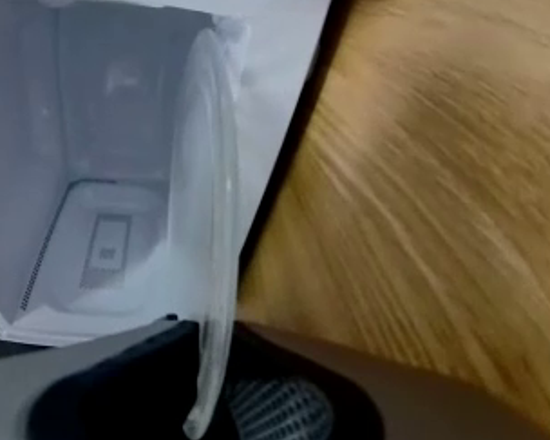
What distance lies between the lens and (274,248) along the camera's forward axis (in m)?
0.180

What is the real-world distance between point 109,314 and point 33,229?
0.139 metres

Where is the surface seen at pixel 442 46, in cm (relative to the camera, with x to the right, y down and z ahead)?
(5.5, -5.2, 7.2)

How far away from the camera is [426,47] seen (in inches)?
3.05

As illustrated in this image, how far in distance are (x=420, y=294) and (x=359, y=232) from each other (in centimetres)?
3.5

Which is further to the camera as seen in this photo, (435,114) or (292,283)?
(292,283)

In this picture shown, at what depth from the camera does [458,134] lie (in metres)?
0.073

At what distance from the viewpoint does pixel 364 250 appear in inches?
4.30

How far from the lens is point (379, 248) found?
4.04 inches

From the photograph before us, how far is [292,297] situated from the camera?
6.20 inches

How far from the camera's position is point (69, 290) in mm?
254

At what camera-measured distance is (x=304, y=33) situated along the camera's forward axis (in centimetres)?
9.7

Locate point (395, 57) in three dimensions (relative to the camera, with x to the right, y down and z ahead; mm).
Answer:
(47, -58, 89)

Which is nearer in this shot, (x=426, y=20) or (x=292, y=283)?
(x=426, y=20)

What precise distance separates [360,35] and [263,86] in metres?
0.049

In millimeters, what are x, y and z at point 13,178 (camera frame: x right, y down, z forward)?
(-262, -36, 194)

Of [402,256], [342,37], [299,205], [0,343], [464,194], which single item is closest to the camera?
[464,194]

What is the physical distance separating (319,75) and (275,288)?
12.9cm

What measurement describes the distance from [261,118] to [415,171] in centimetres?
6.8

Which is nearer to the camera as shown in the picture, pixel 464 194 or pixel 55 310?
pixel 464 194

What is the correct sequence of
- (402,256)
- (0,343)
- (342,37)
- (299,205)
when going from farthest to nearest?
(0,343), (299,205), (342,37), (402,256)

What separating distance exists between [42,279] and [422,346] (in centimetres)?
34.1

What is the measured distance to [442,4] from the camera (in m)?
0.068
